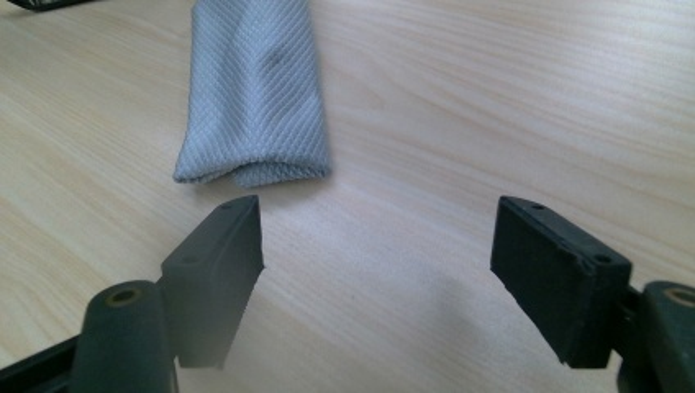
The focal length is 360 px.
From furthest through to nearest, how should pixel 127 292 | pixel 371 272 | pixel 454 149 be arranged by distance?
pixel 454 149 → pixel 371 272 → pixel 127 292

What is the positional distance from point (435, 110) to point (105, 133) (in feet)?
0.55

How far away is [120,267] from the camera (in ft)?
0.49

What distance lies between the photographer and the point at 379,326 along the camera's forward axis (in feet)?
0.43

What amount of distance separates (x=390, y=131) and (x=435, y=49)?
5.9 cm

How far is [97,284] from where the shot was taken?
0.479 feet

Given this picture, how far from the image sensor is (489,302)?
0.13 meters

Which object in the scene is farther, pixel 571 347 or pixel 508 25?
pixel 508 25

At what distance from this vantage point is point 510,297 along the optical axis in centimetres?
13.3

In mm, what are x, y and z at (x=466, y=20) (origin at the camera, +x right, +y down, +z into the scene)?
(67, -99, 200)

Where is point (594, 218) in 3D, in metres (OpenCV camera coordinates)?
(0.101, 0.009, 0.144)

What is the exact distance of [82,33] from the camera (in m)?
0.22

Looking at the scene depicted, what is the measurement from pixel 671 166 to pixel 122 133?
25.7 centimetres

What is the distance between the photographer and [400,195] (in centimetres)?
15.4

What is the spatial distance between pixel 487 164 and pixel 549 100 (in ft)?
0.16

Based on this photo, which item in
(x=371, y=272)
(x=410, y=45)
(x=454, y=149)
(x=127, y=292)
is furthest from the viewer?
(x=410, y=45)

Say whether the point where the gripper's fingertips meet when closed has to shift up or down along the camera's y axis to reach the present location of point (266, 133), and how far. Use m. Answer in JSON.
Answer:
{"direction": "up", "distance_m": 0.032}

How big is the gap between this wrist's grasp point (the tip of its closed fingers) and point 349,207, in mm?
42

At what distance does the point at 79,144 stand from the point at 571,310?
8.53 inches

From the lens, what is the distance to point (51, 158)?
17.7cm

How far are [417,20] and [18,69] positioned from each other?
235mm

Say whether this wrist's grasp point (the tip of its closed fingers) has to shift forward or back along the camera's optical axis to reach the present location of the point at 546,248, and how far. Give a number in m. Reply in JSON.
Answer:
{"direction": "back", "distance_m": 0.037}

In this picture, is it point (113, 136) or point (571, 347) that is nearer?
point (571, 347)

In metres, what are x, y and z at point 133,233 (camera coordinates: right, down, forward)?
(-0.093, 0.016, 0.155)

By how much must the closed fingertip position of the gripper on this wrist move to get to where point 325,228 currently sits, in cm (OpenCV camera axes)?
(-1.8, 0.7, 3.8)

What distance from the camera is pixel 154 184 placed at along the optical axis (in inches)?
6.53

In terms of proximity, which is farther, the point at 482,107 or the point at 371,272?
the point at 482,107
